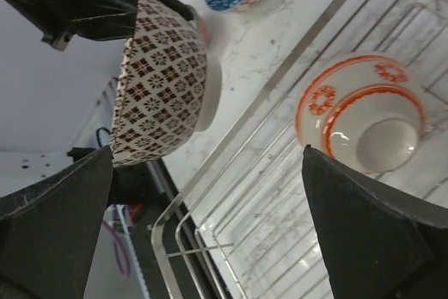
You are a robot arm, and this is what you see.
For the brown-and-white patterned bowl at [169, 86], what's the left/right correction for the gripper?
1.9 cm left
Please report the left/right offset of the dish rack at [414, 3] from the gripper.
A) 22.5 cm right
B) 22.5 cm left
A
From where this photo was taken, how far away is the brown-and-white patterned bowl at [169, 86]?
A) 25.5 cm
B) 36.6 cm
C) 17.8 cm
D) 12.4 cm
C
Would the dish rack remain out ahead of the end effector after it moves 30 cm forward?
A) No
B) Yes
A
